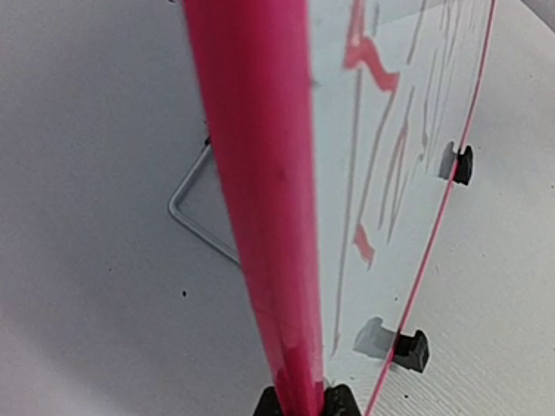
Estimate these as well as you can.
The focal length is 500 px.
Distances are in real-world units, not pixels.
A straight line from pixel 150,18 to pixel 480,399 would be 35.6 cm long.
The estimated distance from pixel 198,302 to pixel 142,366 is 4.8 cm.
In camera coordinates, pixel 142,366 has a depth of 24.1 cm.
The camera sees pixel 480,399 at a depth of 29.4 cm.
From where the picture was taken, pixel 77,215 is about 26.4 cm away.
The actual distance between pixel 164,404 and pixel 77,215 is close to 11.2 cm.
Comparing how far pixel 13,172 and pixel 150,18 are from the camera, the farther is pixel 150,18.
